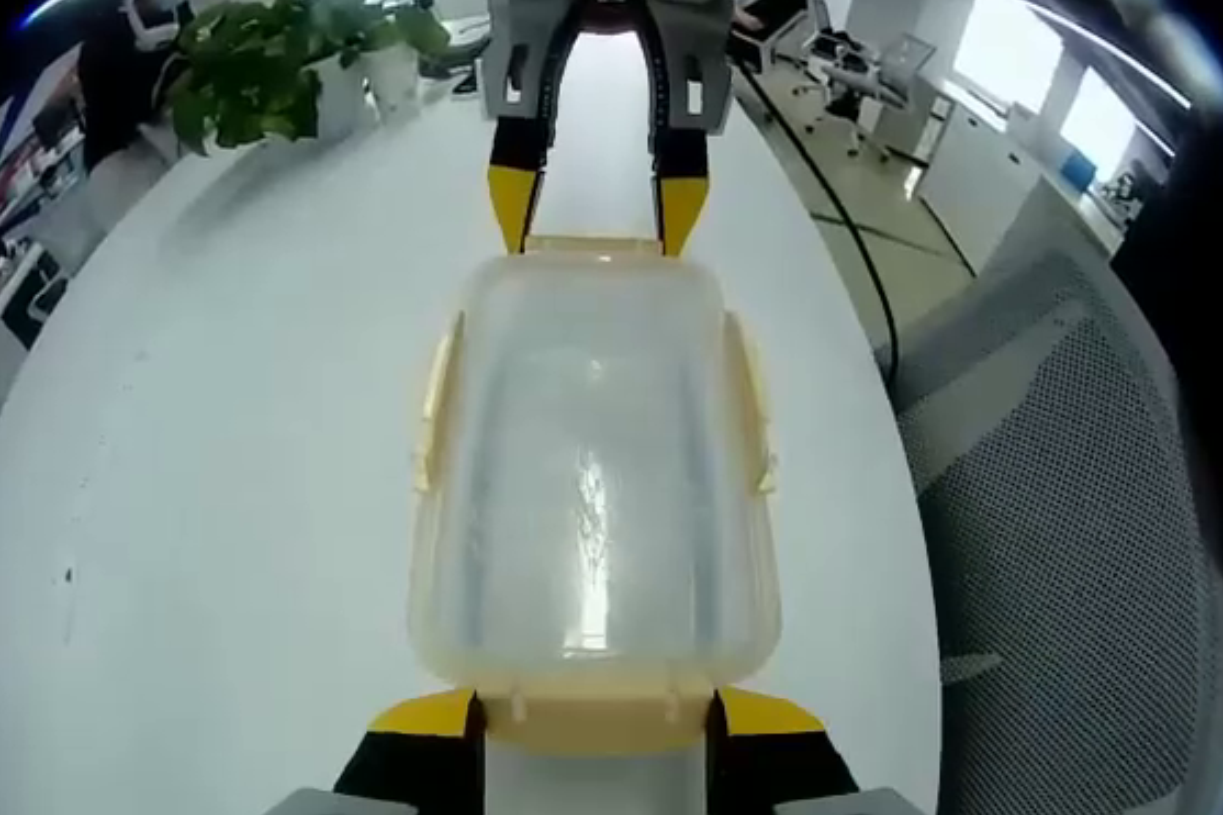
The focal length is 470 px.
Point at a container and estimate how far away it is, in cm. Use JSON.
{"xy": [593, 563], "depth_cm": 18.5}
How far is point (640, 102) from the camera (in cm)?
44.4
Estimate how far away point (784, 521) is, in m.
0.214
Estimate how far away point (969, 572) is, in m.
0.225
